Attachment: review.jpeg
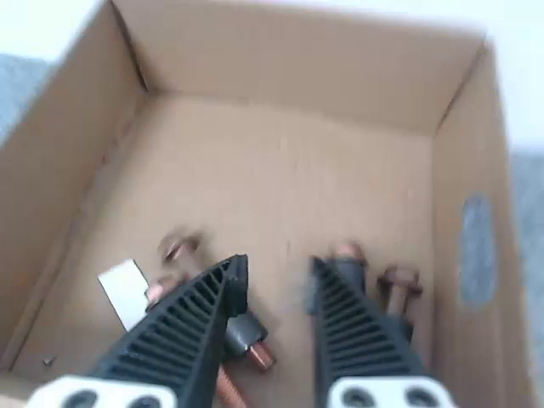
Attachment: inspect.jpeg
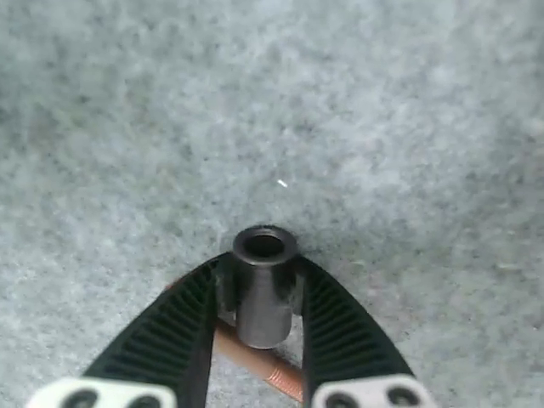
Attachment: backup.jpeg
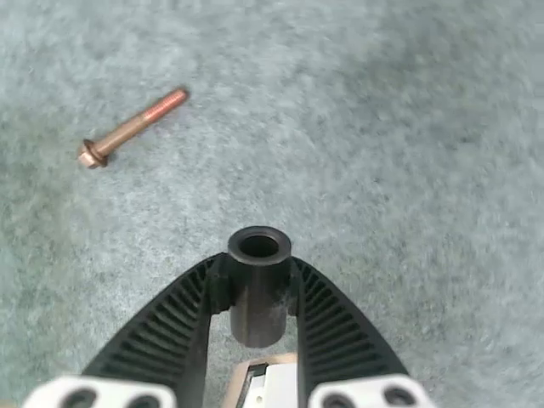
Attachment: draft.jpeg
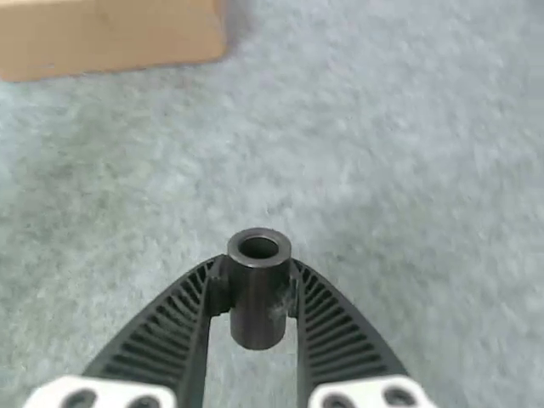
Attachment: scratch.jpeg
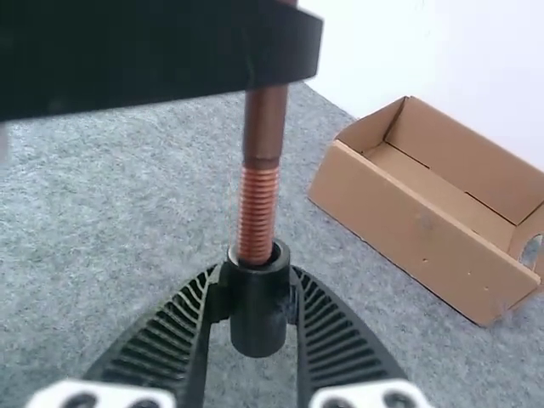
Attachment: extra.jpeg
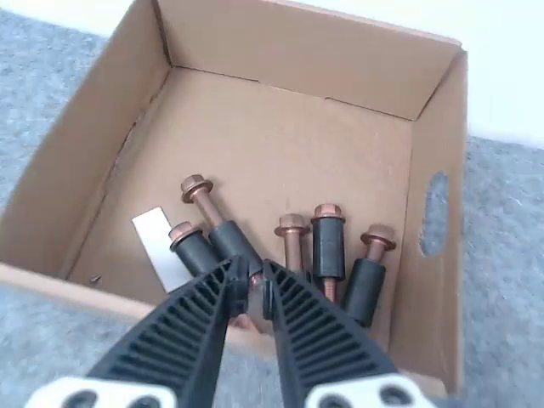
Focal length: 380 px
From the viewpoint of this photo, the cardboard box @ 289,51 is 26 centimeters away.
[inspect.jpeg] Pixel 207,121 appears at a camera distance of 10 centimeters.
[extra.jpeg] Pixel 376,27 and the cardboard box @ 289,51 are 6 centimeters apart.
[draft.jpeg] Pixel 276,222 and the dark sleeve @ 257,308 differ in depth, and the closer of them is the dark sleeve @ 257,308.
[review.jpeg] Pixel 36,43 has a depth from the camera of 25 centimeters.
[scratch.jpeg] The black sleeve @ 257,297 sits 12 centimeters from the camera.
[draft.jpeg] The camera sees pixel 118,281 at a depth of 24 centimeters.
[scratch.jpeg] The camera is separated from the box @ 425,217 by 30 centimeters.
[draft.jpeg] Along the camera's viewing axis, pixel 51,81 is 32 centimeters out.
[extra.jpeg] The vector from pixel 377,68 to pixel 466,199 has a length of 11 centimeters.
